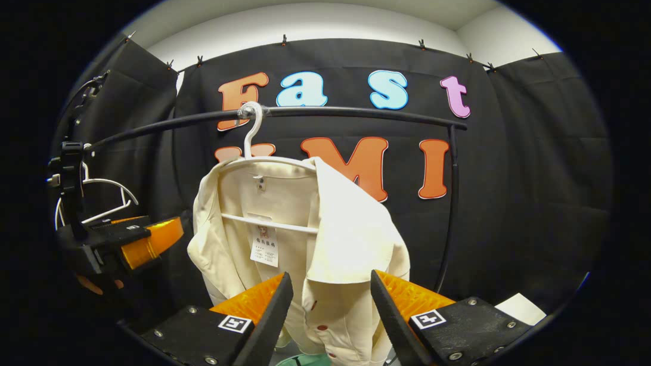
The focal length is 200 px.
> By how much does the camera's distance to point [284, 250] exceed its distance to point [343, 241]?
Just about 11.2 centimeters.
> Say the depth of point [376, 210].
Estimated at 18.3 centimeters.
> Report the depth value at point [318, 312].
It's roughly 18.7 centimeters from the lens.
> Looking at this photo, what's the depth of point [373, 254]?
Roughly 16.4 centimeters from the viewpoint.
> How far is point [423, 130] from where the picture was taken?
Depth: 81.1 centimeters.
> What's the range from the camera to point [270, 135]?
Approximately 82.9 centimeters.
